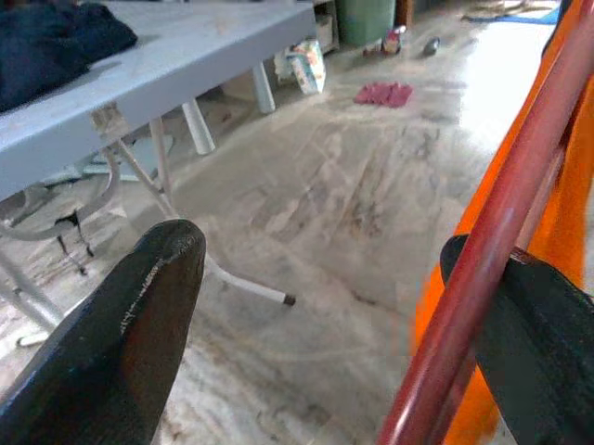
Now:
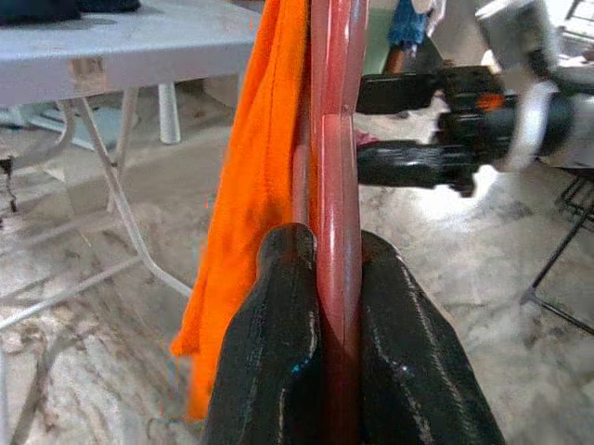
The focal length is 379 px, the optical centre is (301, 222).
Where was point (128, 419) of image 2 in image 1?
[239, 416]
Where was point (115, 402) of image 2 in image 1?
[224, 404]
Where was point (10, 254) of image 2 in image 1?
hidden
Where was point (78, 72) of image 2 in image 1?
[100, 123]
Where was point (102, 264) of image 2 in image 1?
hidden
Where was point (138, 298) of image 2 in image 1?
[218, 305]
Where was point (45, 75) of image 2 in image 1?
[73, 136]
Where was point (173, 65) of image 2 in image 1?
[181, 86]
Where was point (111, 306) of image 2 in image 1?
[198, 319]
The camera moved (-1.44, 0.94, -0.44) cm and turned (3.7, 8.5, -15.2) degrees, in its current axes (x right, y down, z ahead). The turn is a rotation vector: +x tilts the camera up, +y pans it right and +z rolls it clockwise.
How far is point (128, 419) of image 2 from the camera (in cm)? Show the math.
In image 1: (239, 416)
Lens distortion: small
Corrected for the turn = (239, 416) rotated by (-3.7, -8.5, 15.2) degrees = (119, 425)
Shift in x = 119 - 128 = -9 px, too small to triangulate
Estimated depth ≈ 80.1 cm
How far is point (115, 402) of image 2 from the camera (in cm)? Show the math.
In image 1: (224, 404)
Lens distortion: small
Corrected for the turn = (224, 404) rotated by (-3.7, -8.5, 15.2) degrees = (107, 409)
Shift in x = 107 - 115 = -8 px, too small to triangulate
Estimated depth ≈ 82.1 cm
